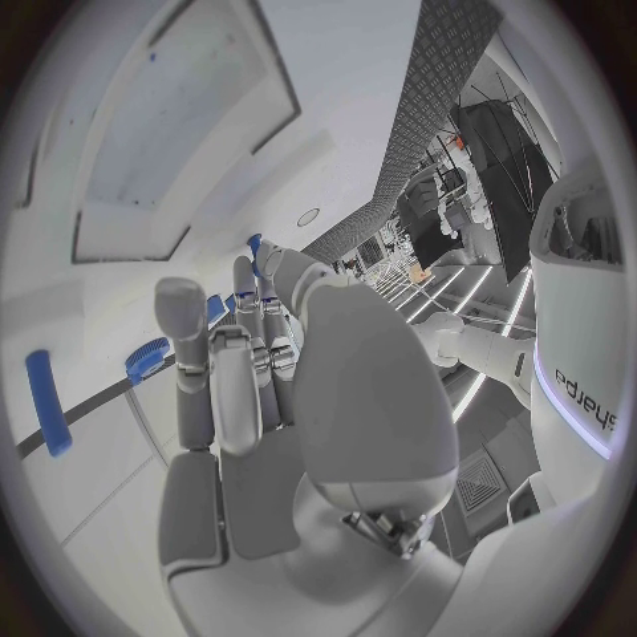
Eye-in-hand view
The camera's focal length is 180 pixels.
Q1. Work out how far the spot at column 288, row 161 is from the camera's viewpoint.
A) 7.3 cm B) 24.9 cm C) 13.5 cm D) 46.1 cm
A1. A

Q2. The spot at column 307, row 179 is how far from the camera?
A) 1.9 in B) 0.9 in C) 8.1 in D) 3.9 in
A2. D

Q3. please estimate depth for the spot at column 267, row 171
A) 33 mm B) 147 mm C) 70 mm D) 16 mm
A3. C

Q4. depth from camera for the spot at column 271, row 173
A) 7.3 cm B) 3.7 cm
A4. A

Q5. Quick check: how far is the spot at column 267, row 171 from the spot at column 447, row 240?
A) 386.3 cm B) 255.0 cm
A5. A

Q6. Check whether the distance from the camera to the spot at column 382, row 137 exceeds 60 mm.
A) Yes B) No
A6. A

